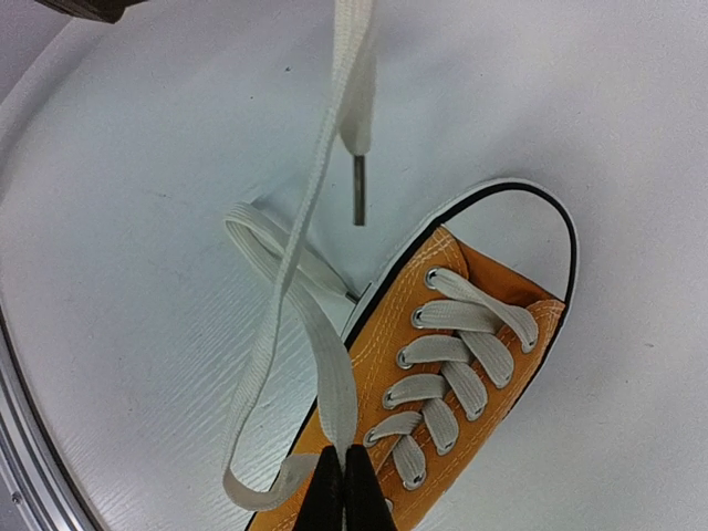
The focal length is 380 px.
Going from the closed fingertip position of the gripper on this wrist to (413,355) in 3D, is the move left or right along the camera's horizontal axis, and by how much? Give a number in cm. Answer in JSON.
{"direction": "right", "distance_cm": 2.3}

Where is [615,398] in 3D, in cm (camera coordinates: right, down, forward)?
(14.5, 7.1, 16.1)

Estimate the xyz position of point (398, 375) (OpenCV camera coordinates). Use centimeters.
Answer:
(2.0, 4.2, 14.2)

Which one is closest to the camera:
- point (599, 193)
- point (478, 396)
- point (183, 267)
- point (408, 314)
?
point (478, 396)

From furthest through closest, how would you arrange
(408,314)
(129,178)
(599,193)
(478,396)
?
1. (129,178)
2. (599,193)
3. (408,314)
4. (478,396)

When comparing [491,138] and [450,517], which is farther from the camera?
[491,138]

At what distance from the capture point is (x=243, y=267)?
212mm

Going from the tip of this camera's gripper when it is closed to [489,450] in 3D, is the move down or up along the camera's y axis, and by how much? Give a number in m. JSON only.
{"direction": "down", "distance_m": 0.043}

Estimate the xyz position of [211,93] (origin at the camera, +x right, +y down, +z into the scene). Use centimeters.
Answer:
(-9.5, -12.2, 24.0)

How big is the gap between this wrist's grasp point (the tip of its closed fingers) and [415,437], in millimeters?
39

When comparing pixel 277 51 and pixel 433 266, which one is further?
pixel 277 51

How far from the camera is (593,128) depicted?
7.33 inches

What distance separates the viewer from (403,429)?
126 mm

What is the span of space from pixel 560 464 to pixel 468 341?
0.10m

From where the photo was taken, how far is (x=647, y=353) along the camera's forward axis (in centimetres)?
16.1

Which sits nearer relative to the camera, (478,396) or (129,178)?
(478,396)

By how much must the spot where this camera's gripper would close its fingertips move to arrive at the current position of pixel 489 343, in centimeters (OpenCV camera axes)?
(5.1, -2.2, 4.0)

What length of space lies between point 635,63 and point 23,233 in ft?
1.70

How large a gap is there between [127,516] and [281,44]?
0.35 meters

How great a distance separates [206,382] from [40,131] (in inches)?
12.53

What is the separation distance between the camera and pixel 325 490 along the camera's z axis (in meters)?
0.07

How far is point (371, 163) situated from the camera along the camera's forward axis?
208mm

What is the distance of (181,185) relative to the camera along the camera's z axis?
23.1 centimetres

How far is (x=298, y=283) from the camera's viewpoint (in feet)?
0.67

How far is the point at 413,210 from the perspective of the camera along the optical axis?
0.20 metres

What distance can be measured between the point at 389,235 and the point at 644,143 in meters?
0.17

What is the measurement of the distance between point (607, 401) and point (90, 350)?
329mm
